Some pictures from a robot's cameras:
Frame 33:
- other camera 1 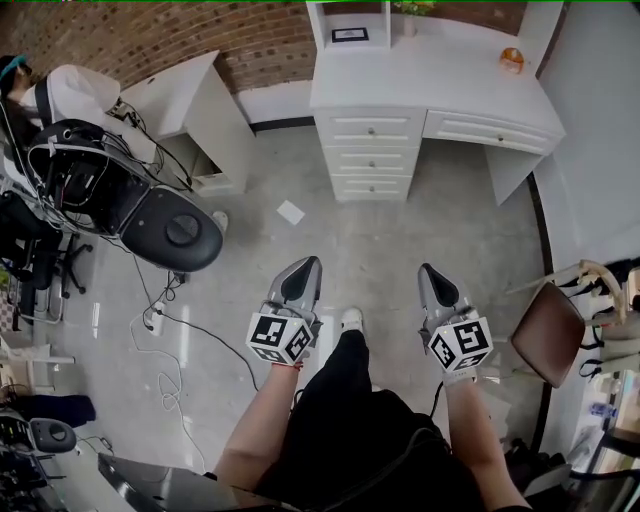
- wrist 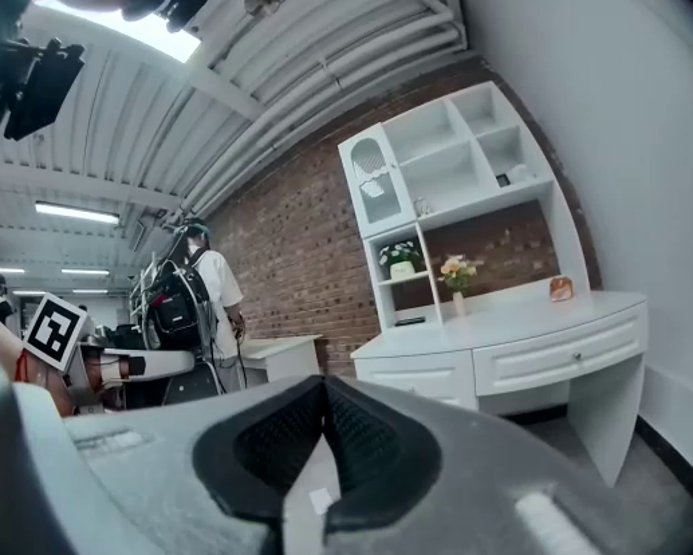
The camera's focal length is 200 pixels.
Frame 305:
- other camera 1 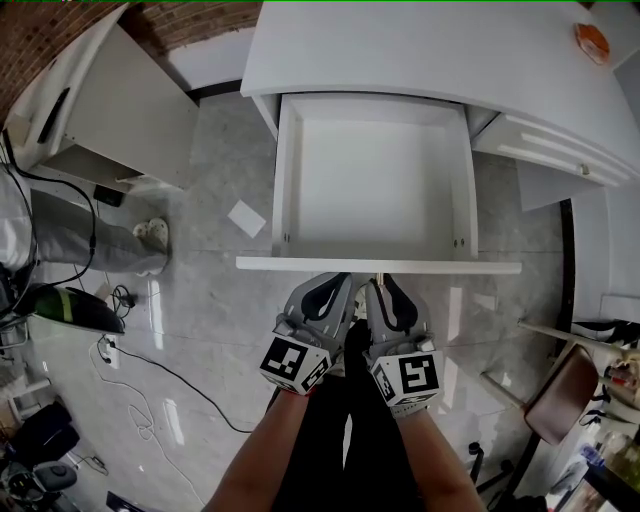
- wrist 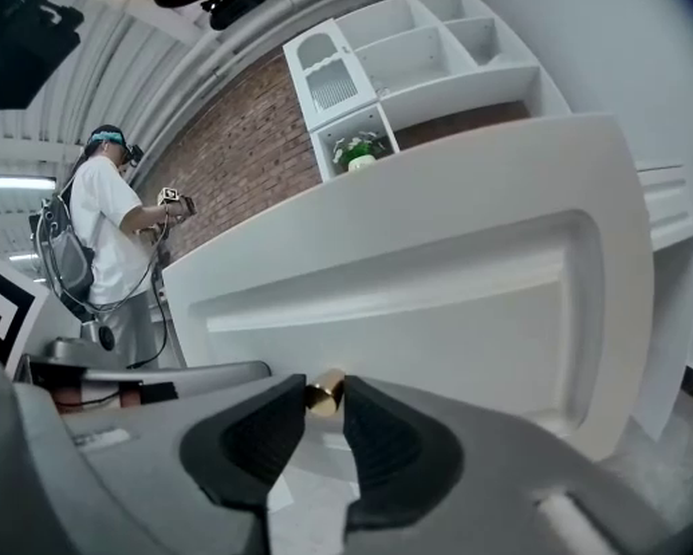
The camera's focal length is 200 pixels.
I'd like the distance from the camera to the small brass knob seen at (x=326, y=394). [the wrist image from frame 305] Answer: Approximately 0.10 metres
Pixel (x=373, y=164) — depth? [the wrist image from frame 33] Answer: Approximately 1.05 metres
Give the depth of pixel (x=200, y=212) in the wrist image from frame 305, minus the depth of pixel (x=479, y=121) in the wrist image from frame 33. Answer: 0.42 metres
